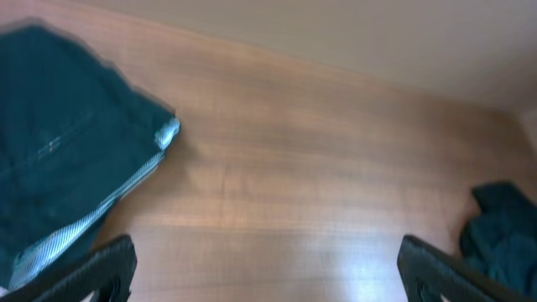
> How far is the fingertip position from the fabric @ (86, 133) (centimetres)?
31.6 centimetres
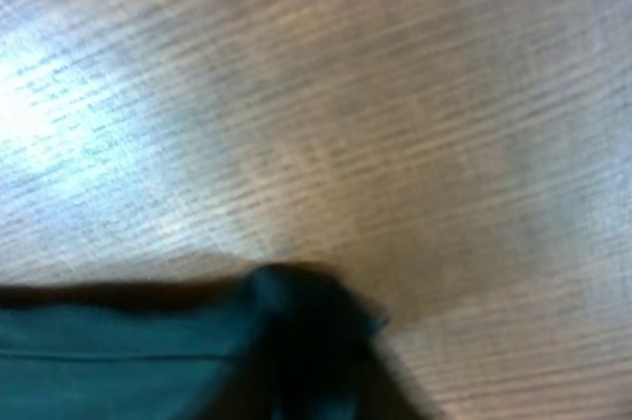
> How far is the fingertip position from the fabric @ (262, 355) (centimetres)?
2.4 centimetres
